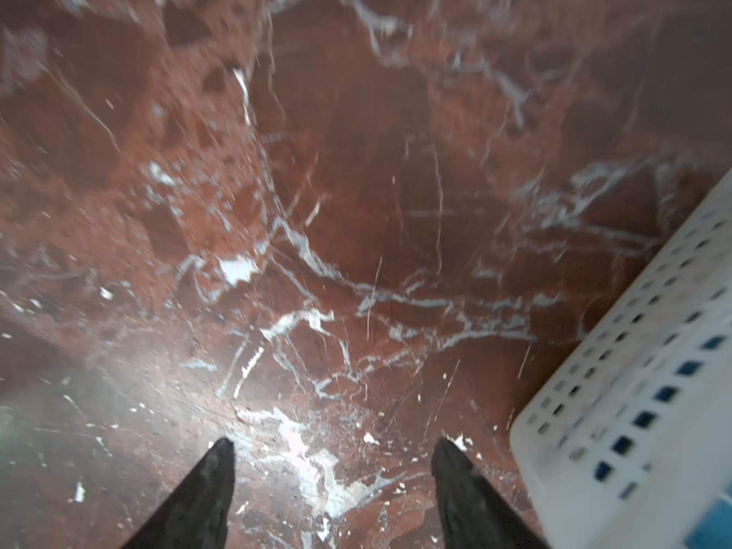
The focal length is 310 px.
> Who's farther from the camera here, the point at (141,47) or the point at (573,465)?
The point at (141,47).
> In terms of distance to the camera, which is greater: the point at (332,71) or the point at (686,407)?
The point at (332,71).
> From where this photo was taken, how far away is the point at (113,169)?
6 in.
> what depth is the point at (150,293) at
6 in.
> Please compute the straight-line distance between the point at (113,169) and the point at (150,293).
3 in.
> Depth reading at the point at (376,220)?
7 in.
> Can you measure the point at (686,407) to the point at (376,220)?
5 in.
